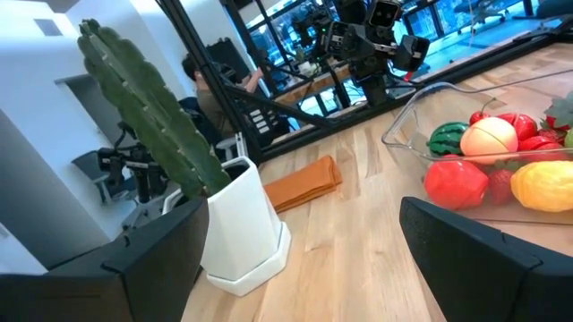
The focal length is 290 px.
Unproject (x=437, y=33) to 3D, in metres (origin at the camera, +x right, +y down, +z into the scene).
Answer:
(2.157, -1.801, 4.118)

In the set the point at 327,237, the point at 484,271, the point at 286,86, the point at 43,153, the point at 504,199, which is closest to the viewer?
the point at 484,271

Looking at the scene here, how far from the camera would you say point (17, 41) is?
3175 mm

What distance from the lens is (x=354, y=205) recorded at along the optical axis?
43.6cm

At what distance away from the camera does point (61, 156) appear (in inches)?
124.90

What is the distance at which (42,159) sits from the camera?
2.983 m

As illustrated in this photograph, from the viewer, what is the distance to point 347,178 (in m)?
0.519

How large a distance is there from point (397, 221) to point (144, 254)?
347 millimetres

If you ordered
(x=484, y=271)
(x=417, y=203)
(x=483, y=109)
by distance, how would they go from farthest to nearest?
(x=483, y=109)
(x=417, y=203)
(x=484, y=271)

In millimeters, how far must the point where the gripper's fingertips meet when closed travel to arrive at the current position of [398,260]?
245

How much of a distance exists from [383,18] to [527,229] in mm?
415

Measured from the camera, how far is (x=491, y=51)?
0.680 m

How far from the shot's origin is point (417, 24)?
13.487 ft

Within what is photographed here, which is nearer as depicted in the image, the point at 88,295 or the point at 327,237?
the point at 88,295

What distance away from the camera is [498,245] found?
6.9cm

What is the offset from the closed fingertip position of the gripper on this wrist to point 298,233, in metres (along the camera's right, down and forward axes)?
(0.009, 0.091, 0.330)

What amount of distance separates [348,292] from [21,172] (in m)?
3.812

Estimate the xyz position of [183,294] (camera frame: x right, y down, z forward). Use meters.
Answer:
(-0.030, 0.039, 0.084)

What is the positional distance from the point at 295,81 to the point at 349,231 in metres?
1.672

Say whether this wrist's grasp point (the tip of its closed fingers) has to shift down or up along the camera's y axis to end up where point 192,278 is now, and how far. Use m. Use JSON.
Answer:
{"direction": "down", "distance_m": 0.019}

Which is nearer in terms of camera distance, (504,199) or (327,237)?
(504,199)

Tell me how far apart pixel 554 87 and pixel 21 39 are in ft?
14.841

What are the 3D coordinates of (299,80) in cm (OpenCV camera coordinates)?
(8.9, -52.2, 190.5)

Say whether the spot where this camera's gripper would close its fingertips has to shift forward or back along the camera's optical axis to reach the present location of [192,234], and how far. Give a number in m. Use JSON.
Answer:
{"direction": "back", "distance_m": 0.020}

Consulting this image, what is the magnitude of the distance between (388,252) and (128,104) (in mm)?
334

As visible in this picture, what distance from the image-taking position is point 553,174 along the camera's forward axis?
9.87 inches

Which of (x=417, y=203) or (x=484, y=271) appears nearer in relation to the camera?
(x=484, y=271)
